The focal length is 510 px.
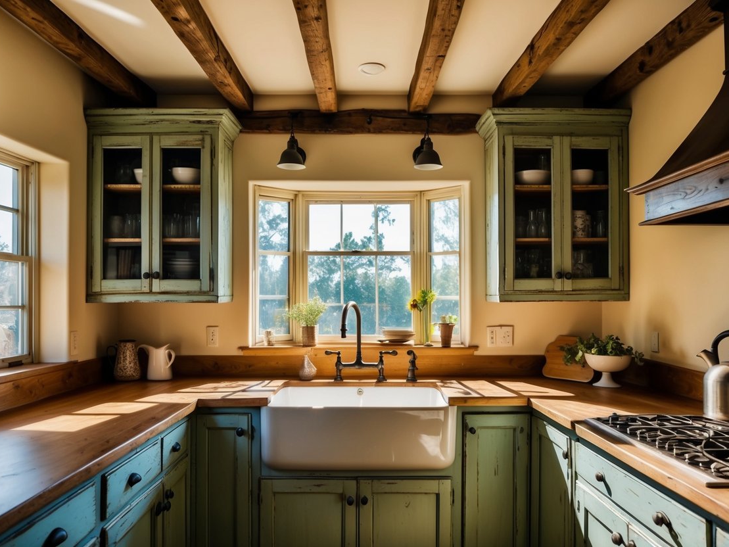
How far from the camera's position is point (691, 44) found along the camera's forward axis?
2254 millimetres

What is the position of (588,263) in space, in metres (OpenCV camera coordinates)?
(1.24, -0.06, 2.82)

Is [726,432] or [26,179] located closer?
[726,432]

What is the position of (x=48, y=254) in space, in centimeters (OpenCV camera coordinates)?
(-158, -9, 252)

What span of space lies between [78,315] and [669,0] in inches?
121

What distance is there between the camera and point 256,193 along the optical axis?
125 inches

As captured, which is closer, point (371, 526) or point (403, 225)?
point (371, 526)

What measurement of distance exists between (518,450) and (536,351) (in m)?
0.82

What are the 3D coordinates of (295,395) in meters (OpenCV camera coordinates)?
(-0.39, 0.68, 2.83)

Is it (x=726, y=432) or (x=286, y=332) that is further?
(x=286, y=332)

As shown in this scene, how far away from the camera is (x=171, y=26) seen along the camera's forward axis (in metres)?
2.06

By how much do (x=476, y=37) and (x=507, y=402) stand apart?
1.73 meters

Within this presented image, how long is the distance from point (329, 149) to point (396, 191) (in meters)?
0.53

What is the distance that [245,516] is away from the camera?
7.79 ft

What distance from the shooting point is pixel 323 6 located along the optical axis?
1.94 m

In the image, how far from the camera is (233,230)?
120 inches

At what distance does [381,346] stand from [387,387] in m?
0.31

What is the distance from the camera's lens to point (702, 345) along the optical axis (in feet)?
7.43

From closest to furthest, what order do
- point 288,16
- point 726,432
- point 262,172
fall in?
1. point 726,432
2. point 288,16
3. point 262,172

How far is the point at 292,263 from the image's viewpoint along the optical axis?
3.30 meters

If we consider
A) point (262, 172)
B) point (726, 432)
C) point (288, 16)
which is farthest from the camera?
point (262, 172)

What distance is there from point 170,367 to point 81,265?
2.47 feet

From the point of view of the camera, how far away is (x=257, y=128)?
10.0ft
